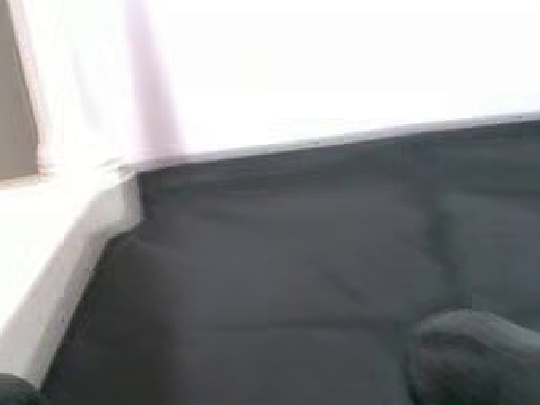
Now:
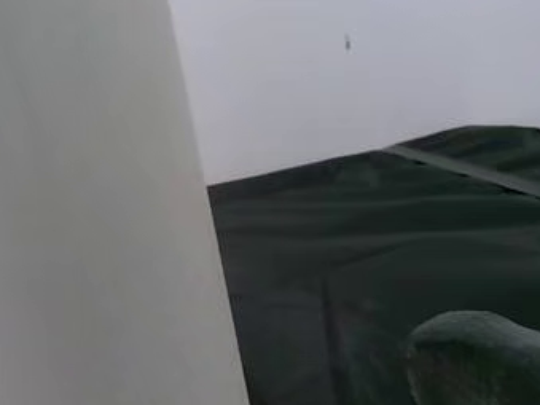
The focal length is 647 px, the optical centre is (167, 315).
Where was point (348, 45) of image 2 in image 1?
out of view
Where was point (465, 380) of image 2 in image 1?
on the gripper
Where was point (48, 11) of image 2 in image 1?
out of view
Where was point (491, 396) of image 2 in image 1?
on the gripper
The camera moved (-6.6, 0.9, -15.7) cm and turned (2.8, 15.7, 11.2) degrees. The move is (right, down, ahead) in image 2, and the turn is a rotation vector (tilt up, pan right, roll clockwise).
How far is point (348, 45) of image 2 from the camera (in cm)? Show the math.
In image 1: out of view, so can't triangulate
Depth ≈ 59.9 cm
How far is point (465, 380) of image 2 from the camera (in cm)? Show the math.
In image 1: it moves with the camera, so can't triangulate
Depth ≈ 8.1 cm
